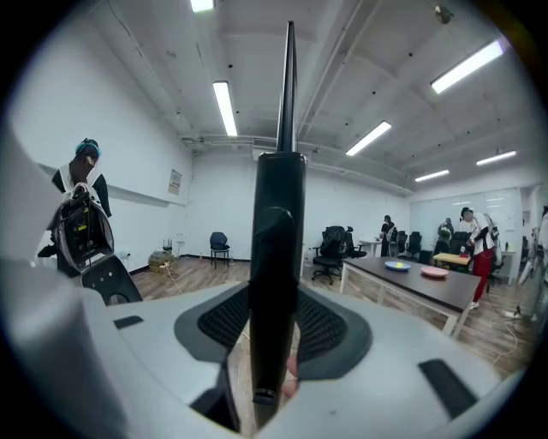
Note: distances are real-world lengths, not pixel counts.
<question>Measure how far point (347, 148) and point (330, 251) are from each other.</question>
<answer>Straight line: 3.02 m.</answer>
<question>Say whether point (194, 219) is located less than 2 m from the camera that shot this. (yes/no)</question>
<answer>No</answer>
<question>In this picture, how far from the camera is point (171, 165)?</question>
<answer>That's 2.37 m.</answer>
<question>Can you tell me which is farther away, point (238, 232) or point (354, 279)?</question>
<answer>Point (238, 232), by depth.</answer>
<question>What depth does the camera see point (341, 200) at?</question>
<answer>Roughly 3.64 m from the viewpoint.</answer>
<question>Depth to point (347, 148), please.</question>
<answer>That's 3.27 m.</answer>
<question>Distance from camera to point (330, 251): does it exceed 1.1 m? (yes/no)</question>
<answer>Yes</answer>
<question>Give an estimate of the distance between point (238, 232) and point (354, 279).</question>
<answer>approx 3.03 m</answer>
